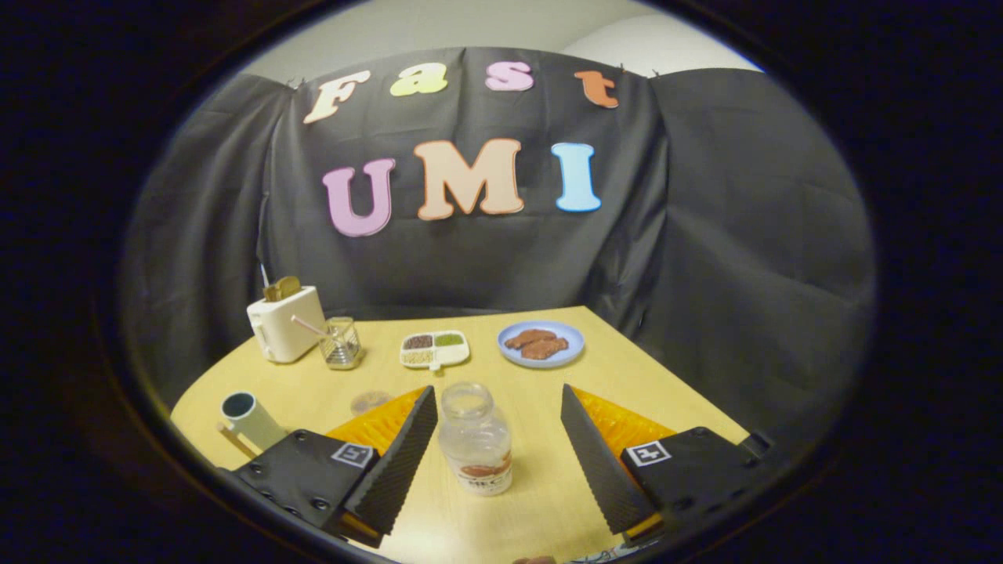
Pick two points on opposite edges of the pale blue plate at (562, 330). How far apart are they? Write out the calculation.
Physical span ≈ 18.0 cm
Edge pixels: (497, 344), (584, 344)
Apparent span = 584 - 497 = 87 px
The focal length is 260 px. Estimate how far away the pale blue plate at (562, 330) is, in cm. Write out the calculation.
Depth = focal length × physical span / apparent span = 260 × 18.0 / 87 = 53.8 cm
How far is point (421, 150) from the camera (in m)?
0.674
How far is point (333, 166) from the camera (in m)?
0.663
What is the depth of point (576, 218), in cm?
78.2
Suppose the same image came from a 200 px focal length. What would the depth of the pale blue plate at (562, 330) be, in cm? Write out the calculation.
Depth = focal length × physical span / apparent span = 200 × 18.0 / 87 = 41.4 cm
